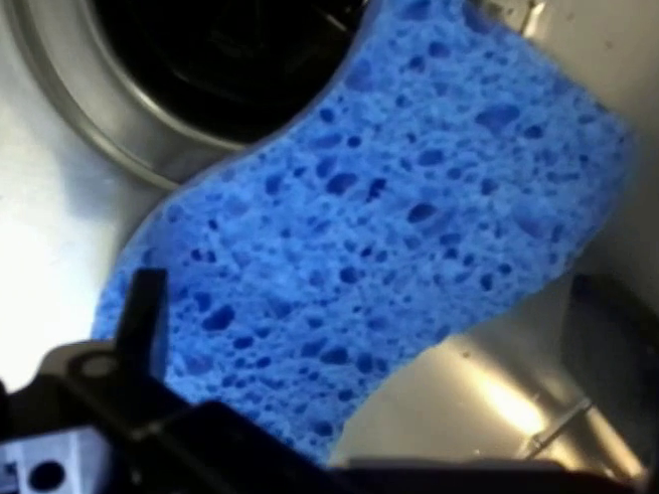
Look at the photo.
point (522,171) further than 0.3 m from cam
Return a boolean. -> false
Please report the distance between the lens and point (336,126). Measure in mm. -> The camera sees point (336,126) at a depth of 150 mm.
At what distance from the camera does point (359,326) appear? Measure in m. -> In camera coordinates, point (359,326) has a depth of 0.167 m.
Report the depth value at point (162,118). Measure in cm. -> The distance from the camera to point (162,118) is 17.1 cm.
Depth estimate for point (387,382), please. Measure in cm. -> The distance from the camera to point (387,382) is 20.3 cm.
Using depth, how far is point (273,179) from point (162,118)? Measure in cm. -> The distance separating point (273,179) and point (162,118) is roughly 3.7 cm.
